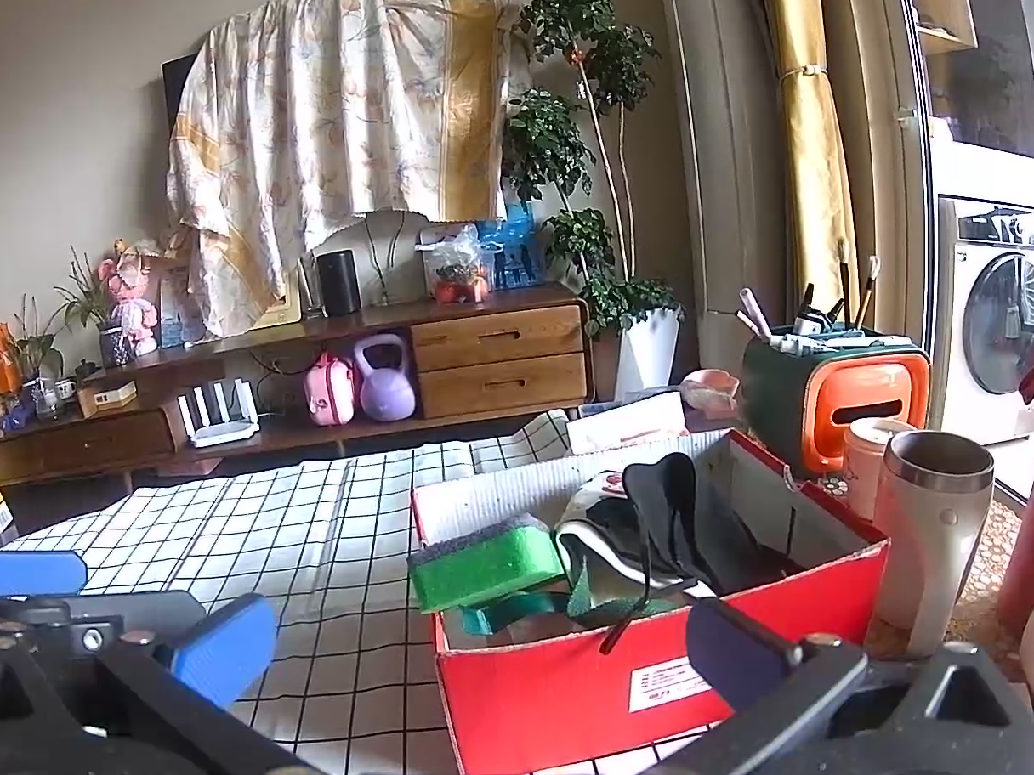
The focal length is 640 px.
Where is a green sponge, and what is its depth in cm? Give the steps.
Pixel: (485, 568)
Edges: (410, 593), (553, 542)
Size in the image = sqrt((553 - 410)**2 + (593 - 542)**2) = 152 px
Actual size ~ 7.3 cm
Distance from the camera = focal length * actual size / size in the image = 640 * 7.3 / 152 = 30.7 cm
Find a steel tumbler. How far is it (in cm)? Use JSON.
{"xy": [932, 538], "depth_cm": 31.5}
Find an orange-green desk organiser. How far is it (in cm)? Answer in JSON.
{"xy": [838, 393], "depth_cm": 54.4}
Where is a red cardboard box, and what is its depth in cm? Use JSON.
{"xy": [583, 682], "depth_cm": 30.2}
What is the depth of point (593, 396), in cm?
184.6
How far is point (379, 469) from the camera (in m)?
0.77
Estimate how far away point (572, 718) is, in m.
0.31
